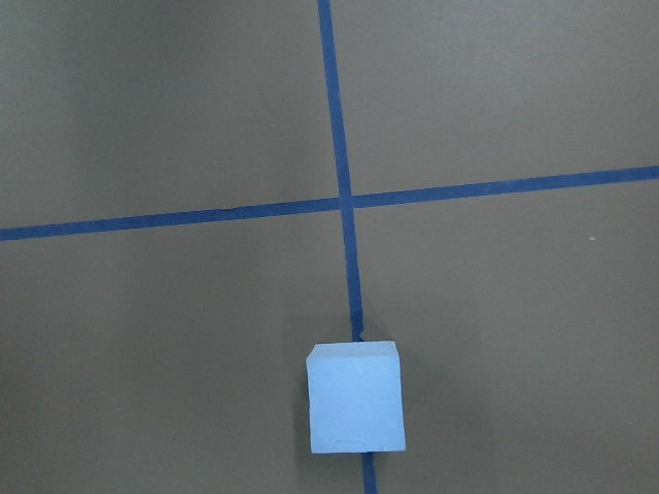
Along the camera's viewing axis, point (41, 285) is 39.0 centimetres out.
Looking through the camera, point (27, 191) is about 39.5 centimetres away.
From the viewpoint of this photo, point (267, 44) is 38.2 centimetres away.
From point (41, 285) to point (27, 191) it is 7.9 centimetres.
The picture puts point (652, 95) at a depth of 35.3 centimetres.
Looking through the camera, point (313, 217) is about 37.2 centimetres away.
